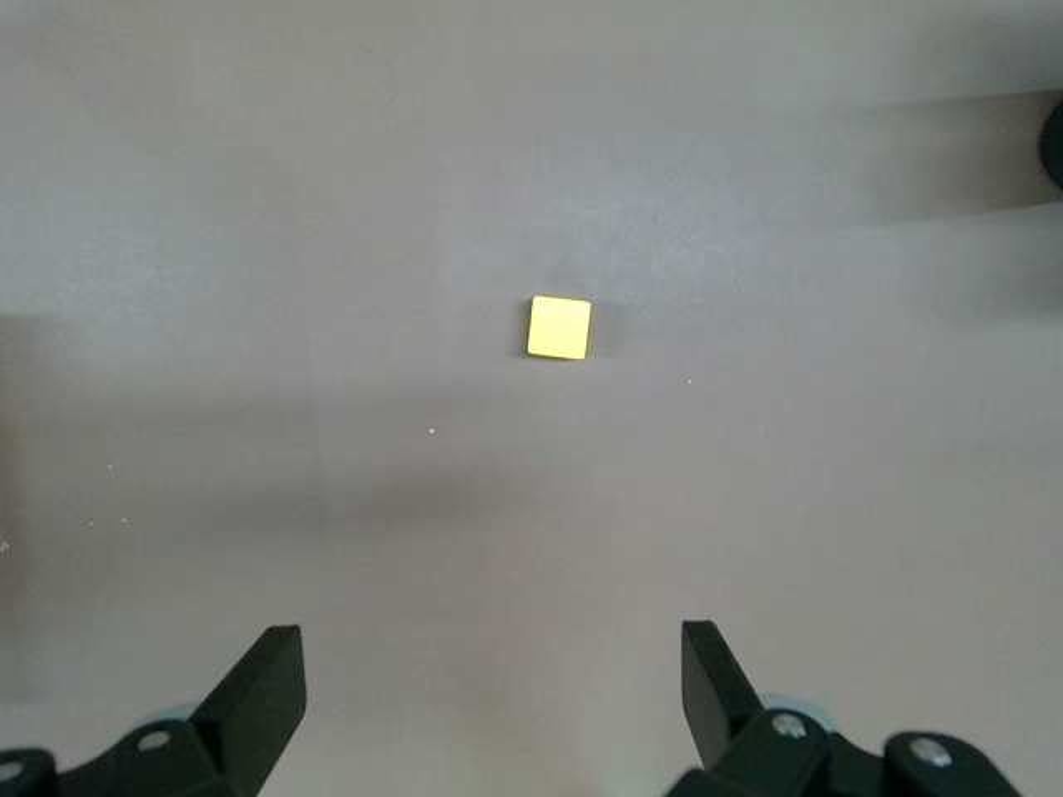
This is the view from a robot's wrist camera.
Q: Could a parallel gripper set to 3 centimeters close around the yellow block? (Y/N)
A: N
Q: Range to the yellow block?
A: 55.5 centimeters
